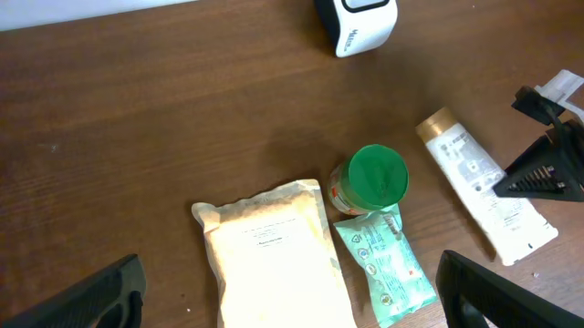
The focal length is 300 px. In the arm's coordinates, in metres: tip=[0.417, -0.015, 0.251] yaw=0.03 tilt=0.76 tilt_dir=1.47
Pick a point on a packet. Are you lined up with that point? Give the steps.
Packet: at (270, 247)
Where the gripper would land if it went straight down: (261, 258)
Offset right in the image ≈ 0.008 m
Offset up in the image ≈ 0.012 m
Image right, in the arm's axes = (cos(yaw), sin(yaw)) = (cos(0.03), sin(0.03)) = (1.000, 0.030)
Image up, in the arm's axes = (-sin(yaw), cos(yaw)) = (-0.030, 1.000)
Move = offset right · image right + offset up · image up = 0.008 · (1.000, 0.030) + 0.012 · (-0.030, 1.000) = (0.008, 0.012) m
Goal = tip + move = (0.417, -0.015) + (0.008, 0.012) = (0.425, -0.003) m
Distance to move = √(0.008² + 0.012²) = 0.014 m
Lined up (within 0.02 m)? 0.014 < 0.02, so yes
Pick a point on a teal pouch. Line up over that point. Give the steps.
Teal pouch: at (402, 292)
Where the gripper would land if it went straight down: (261, 258)
Offset right in the image ≈ 0.154 m
Offset up in the image ≈ -0.035 m
Image right, in the arm's axes = (cos(yaw), sin(yaw)) = (cos(0.03), sin(0.03)) = (1.000, 0.030)
Image up, in the arm's axes = (-sin(yaw), cos(yaw)) = (-0.030, 1.000)
Move = offset right · image right + offset up · image up = 0.154 · (1.000, 0.030) + (-0.035) · (-0.030, 1.000) = (0.155, -0.030) m
Goal = tip + move = (0.417, -0.015) + (0.155, -0.030) = (0.572, -0.045) m
Distance to move = √(0.155² + (-0.030)²) = 0.158 m
Lined up to begin with (within 0.02 m)? 0.158 ≥ 0.02, so no
